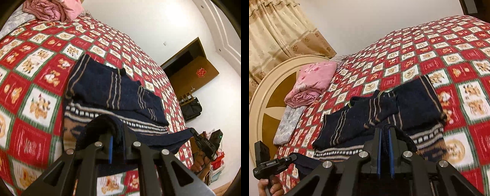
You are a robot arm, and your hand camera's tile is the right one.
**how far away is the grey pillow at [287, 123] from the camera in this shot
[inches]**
34.2 inches

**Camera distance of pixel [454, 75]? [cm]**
29.8 centimeters

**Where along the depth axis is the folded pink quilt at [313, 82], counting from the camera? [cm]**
91.3 centimeters

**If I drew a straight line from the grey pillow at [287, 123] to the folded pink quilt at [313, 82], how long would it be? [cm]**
47.3 centimeters

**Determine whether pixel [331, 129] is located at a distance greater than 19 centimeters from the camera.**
yes

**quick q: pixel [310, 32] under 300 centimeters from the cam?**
yes

